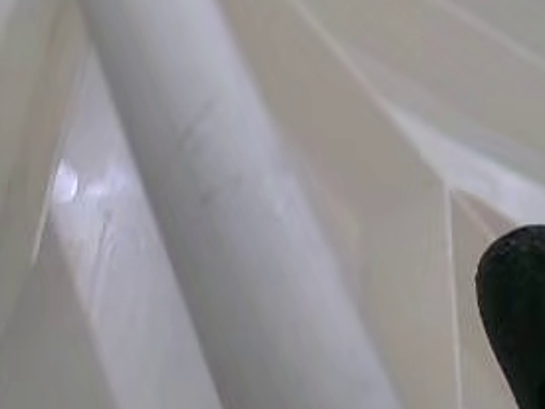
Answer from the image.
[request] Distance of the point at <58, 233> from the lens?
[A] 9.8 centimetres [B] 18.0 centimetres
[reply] B
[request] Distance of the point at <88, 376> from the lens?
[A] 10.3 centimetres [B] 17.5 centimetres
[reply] B
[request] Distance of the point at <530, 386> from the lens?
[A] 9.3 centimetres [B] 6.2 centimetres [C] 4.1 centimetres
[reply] A
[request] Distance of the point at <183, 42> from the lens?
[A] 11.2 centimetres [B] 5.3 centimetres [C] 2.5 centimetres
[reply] A
